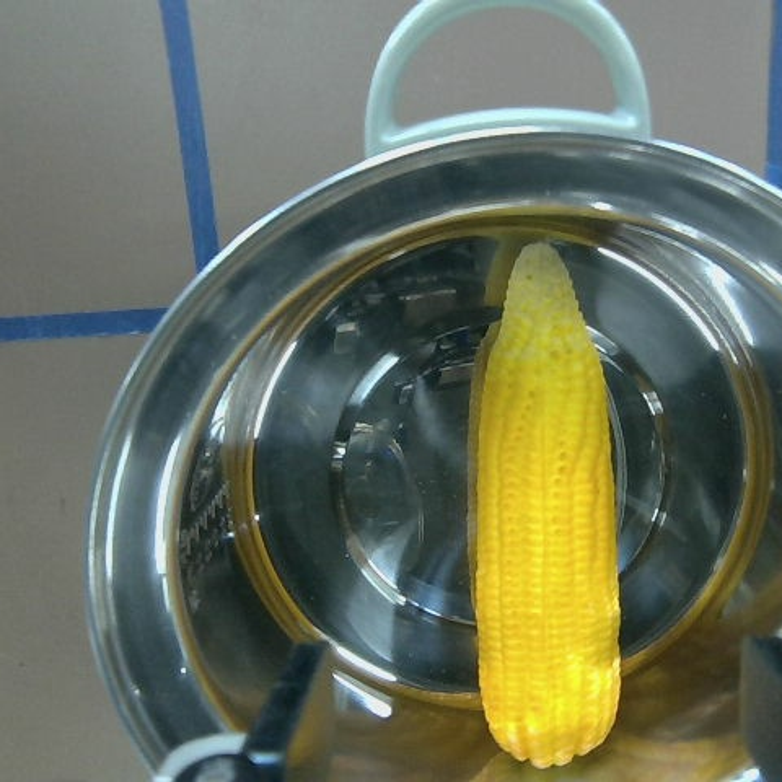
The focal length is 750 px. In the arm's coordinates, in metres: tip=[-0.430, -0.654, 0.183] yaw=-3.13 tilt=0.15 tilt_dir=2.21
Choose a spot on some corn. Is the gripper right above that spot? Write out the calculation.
Corn: pixel (543, 541)
Going straight down, the gripper lands at: (486, 506)
Error right in the image ≈ 0.017 m
Error up in the image ≈ -0.009 m
Image right, in the arm's axes = (cos(yaw), sin(yaw)) = (cos(-3.13), sin(-3.13)) = (-1.000, -0.012)
Image up, in the arm's axes = (-sin(yaw), cos(yaw)) = (0.012, -1.000)
Move = error right × image right + error up × image up = 0.017 × (-1.000, -0.012) + (-0.009) × (0.012, -1.000) = (-0.017, 0.009) m
Goal = tip + move = (-0.430, -0.654) + (-0.017, 0.009) = (-0.447, -0.645) m
Length of the move = √((-0.017)² + 0.009²) = 0.019 m
Lined up (within 0.02 m)? 0.019 < 0.02, so yes
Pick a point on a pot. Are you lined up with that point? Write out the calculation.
Pot: pixel (279, 492)
Going straight down, the gripper lands at: (486, 506)
Error right in the image ≈ -0.074 m
Error up in the image ≈ -0.007 m
Image right, in the arm's axes = (cos(yaw), sin(yaw)) = (cos(-3.13), sin(-3.13)) = (-1.000, -0.012)
Image up, in the arm's axes = (-sin(yaw), cos(yaw)) = (0.012, -1.000)
Move = error right × image right + error up × image up = -0.074 × (-1.000, -0.012) + (-0.007) × (0.012, -1.000) = (0.074, 0.008) m
Goal = tip + move = (-0.430, -0.654) + (0.074, 0.008) = (-0.356, -0.646) m
Length of the move = √(0.074² + 0.008²) = 0.074 m
Lined up (within 0.02 m)? 0.074 ≥ 0.02, so no
